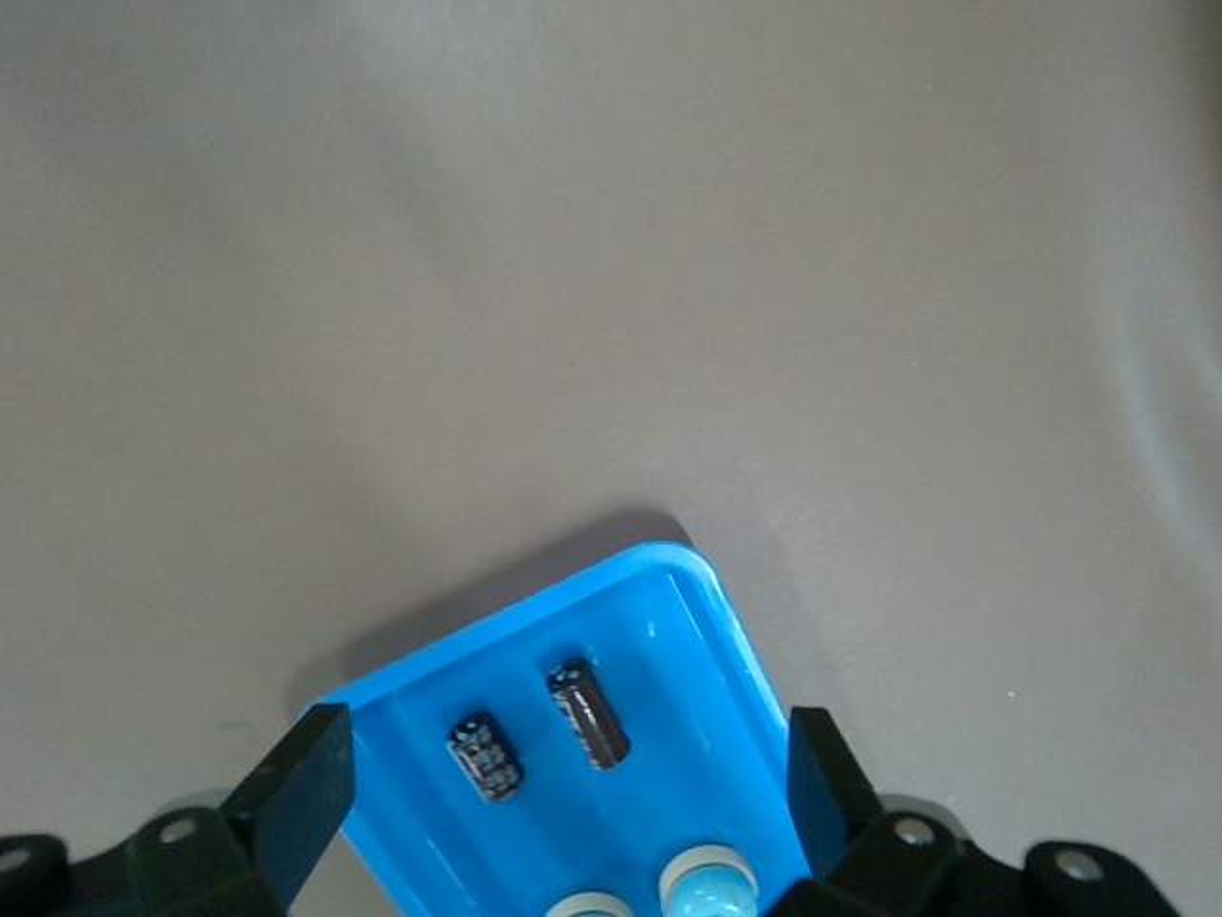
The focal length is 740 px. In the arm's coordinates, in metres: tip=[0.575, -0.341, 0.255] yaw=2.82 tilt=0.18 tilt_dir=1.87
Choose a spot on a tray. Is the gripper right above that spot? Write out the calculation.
Tray: pixel (737, 642)
Going straight down, the gripper lands at: (548, 468)
Offset right in the picture ≈ 0.103 m
Offset up in the picture ≈ -0.101 m
Picture right, in the arm's axes = (cos(yaw), sin(yaw)) = (cos(2.82), sin(2.82)) = (-0.949, 0.316)
Picture up, in the arm's axes = (-sin(yaw), cos(yaw)) = (-0.316, -0.949)
Move = offset right · picture right + offset up · picture up = 0.103 · (-0.949, 0.316) + (-0.101) · (-0.316, -0.949) = (-0.066, 0.128) m
New position = tip + move = (0.575, -0.341) + (-0.066, 0.128) = (0.509, -0.213) m
Length of the move = √((-0.066)² + 0.128²) = 0.144 m
Lined up (within 0.02 m)? 0.144 ≥ 0.02, so no
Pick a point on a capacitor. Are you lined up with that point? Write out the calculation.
Capacitor: pixel (589, 711)
Going straight down, the gripper lands at: (548, 468)
Offset right in the picture ≈ 0.017 m
Offset up in the picture ≈ -0.139 m
Picture right, in the arm's axes = (cos(yaw), sin(yaw)) = (cos(2.82), sin(2.82)) = (-0.949, 0.316)
Picture up, in the arm's axes = (-sin(yaw), cos(yaw)) = (-0.316, -0.949)
Move = offset right · picture right + offset up · picture up = 0.017 · (-0.949, 0.316) + (-0.139) · (-0.316, -0.949) = (0.028, 0.137) m
New position = tip + move = (0.575, -0.341) + (0.028, 0.137) = (0.603, -0.204) m
Length of the move = √(0.028² + 0.137²) = 0.140 m
Lined up (within 0.02 m)? 0.140 ≥ 0.02, so no
